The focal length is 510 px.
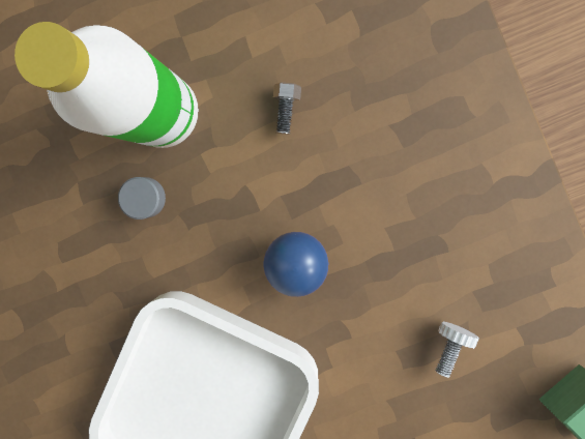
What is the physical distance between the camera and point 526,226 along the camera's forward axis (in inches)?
15.99

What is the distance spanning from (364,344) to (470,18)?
27.0 centimetres

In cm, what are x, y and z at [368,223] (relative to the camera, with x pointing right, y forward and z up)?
(6.0, 41.0, -0.3)

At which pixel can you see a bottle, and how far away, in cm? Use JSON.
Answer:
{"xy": [107, 84], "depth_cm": 25.7}

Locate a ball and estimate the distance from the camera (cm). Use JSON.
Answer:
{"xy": [295, 264], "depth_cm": 36.5}

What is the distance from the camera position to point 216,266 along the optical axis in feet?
1.368

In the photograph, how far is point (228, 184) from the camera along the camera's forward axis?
1.351 ft

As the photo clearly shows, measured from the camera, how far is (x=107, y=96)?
26.2cm

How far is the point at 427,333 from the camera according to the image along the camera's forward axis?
1.362ft

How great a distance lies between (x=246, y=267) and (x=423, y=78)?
0.207 m

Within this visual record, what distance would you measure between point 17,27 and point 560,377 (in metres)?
0.525

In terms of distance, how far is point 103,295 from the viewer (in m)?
0.422

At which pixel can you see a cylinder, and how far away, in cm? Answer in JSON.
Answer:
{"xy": [141, 198], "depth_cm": 39.5}

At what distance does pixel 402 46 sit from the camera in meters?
0.399

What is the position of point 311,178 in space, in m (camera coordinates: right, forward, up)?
(0.015, 0.409, 0.033)

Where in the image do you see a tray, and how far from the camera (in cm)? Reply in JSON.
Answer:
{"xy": [203, 387], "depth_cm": 42.2}

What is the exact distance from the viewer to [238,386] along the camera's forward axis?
1.380 ft

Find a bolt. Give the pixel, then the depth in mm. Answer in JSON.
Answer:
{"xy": [286, 104], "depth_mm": 393}
